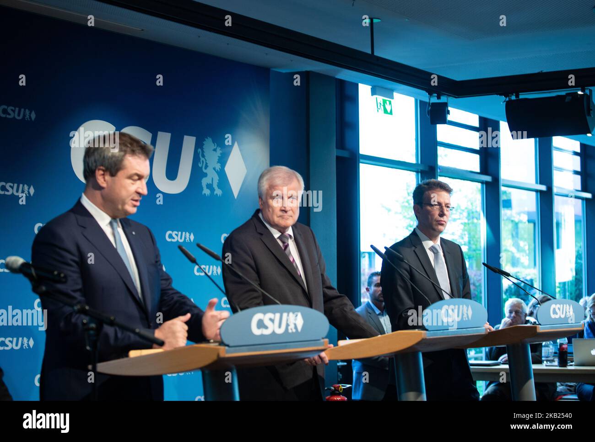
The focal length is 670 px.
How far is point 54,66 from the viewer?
4.63 metres

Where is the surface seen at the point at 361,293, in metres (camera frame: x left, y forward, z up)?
(-0.70, 7.37, -0.80)

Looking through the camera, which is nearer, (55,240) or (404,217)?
(55,240)

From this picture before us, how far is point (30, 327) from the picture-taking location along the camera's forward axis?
4.44 m

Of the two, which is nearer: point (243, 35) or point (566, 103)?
point (243, 35)

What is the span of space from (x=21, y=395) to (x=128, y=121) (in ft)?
6.80

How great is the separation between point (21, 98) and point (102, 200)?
2534 mm

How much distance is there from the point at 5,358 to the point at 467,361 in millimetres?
2921

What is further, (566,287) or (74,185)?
(566,287)

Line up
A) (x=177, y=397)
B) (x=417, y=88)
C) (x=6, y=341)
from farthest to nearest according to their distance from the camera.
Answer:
(x=417, y=88) → (x=177, y=397) → (x=6, y=341)

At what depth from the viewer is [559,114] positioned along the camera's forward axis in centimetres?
592

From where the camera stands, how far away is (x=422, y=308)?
3.27 meters

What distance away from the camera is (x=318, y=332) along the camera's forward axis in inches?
80.7

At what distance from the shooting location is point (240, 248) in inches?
110

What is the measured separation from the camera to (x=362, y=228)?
743cm

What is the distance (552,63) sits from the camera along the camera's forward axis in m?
6.61

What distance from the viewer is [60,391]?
7.09 feet

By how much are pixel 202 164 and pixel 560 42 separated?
3.34 meters

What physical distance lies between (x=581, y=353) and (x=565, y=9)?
103 inches

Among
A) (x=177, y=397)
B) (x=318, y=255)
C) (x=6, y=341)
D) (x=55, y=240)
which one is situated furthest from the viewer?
(x=177, y=397)

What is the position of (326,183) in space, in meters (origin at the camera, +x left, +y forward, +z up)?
(-0.29, 6.60, 0.37)

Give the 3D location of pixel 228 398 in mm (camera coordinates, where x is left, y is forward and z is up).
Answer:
(219, 2127, -565)

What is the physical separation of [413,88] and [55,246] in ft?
18.0
